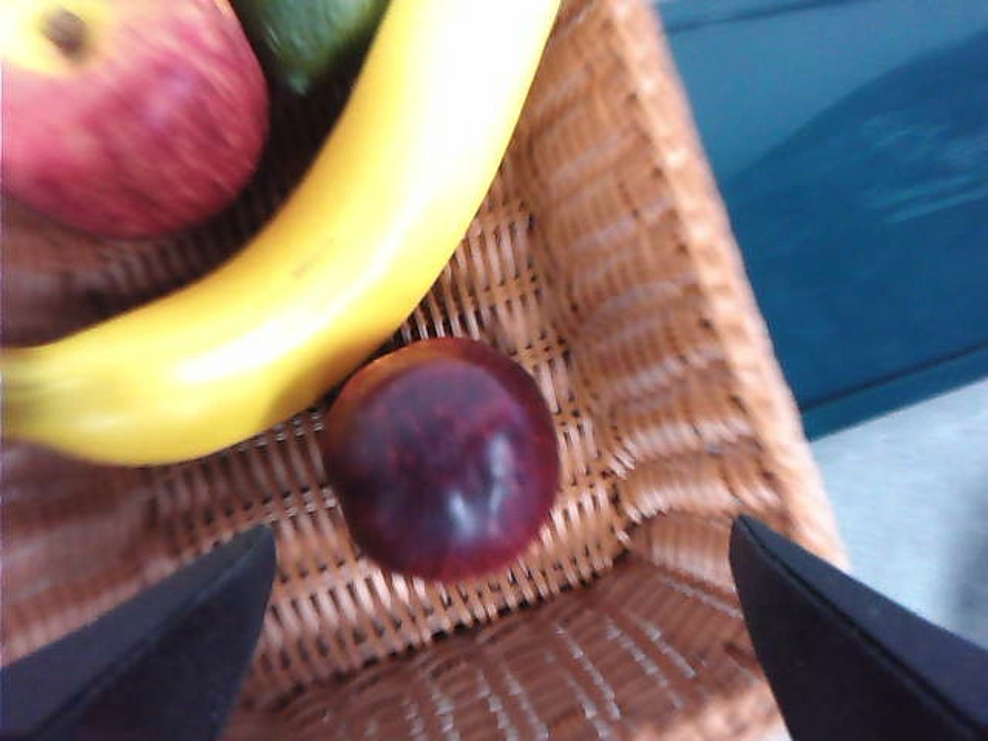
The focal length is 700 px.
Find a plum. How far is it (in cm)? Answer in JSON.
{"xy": [443, 457], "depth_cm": 15.3}
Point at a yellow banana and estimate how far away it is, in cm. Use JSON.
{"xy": [295, 295], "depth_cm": 16.8}
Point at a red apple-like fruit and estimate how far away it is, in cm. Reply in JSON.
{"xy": [131, 116], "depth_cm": 14.9}
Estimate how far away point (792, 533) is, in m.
0.176
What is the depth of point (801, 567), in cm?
10.1
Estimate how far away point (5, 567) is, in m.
0.150
